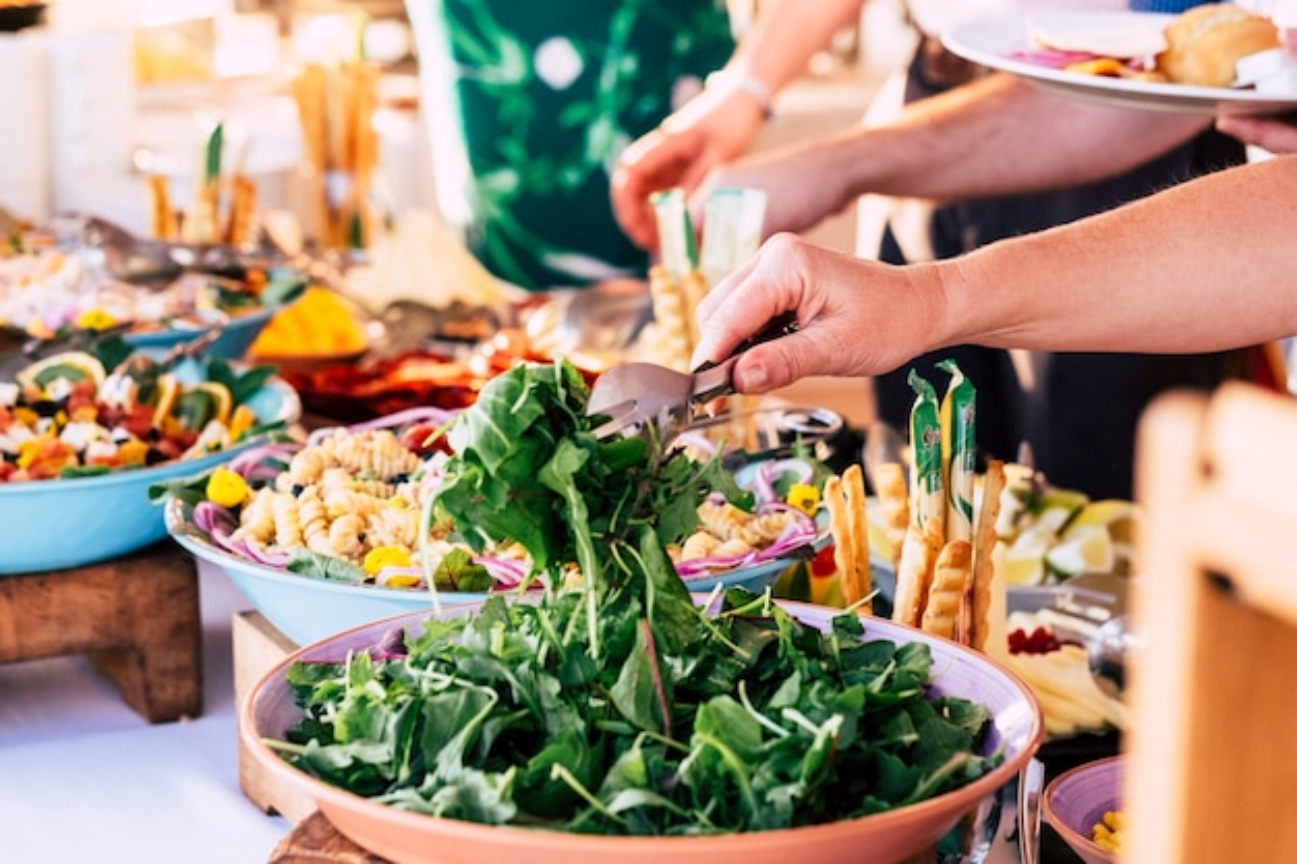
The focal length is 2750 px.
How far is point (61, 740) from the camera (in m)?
1.501
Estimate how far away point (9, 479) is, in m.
1.549
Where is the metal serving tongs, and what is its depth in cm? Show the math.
Location: (668, 390)
Edges: (587, 415), (796, 328)
Size in the image = sqrt((796 - 587)**2 + (415 - 328)**2) = 226 px
Actual size ~ 10.1 cm
Depth = focal length * actual size / size in the image = 2750 * 10.1 / 226 = 122.9 cm
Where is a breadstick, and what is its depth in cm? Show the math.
Location: (985, 570)
Edges: (987, 651), (991, 461)
Size in the image = sqrt((991 - 987)**2 + (651 - 461)**2) = 190 px
Actual size ~ 9.3 cm
Depth = focal length * actual size / size in the image = 2750 * 9.3 / 190 = 134.6 cm
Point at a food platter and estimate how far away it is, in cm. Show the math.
Location: (382, 601)
Edges: (183, 545), (879, 564)
Size in the image = sqrt((879 - 183)**2 + (564 - 545)**2) = 696 px
Actual size ~ 34.8 cm
Depth = focal length * actual size / size in the image = 2750 * 34.8 / 696 = 137.5 cm
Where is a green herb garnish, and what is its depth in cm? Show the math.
Location: (620, 661)
Edges: (291, 668), (993, 755)
Size in the image = sqrt((993 - 291)**2 + (755 - 668)**2) = 707 px
Actual size ~ 29.7 cm
Depth = focal length * actual size / size in the image = 2750 * 29.7 / 707 = 115.5 cm
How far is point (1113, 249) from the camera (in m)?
1.405
